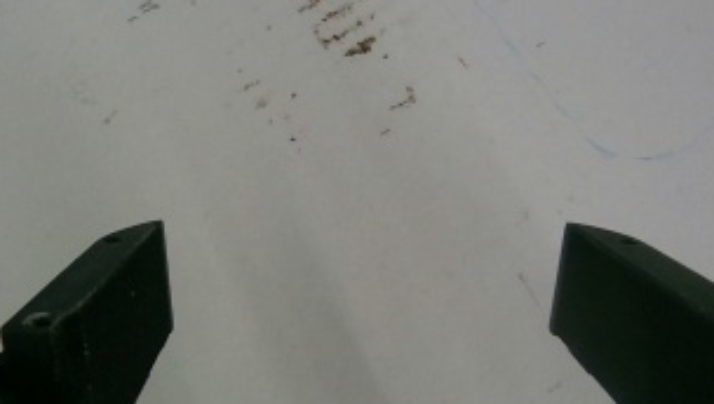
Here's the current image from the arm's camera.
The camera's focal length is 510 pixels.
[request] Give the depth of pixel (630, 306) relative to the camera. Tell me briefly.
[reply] From the lens, pixel (630, 306) is about 8.3 cm away.
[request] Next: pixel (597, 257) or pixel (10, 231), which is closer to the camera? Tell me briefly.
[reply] Of pixel (597, 257) and pixel (10, 231), the lower depth value goes to pixel (597, 257).
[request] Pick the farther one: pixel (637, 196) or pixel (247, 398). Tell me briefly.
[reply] Of pixel (637, 196) and pixel (247, 398), the camera is farther from pixel (637, 196).
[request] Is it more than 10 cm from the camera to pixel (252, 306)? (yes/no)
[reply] Yes
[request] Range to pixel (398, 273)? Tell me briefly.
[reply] Pixel (398, 273) lies at roughly 21.3 cm from the camera.
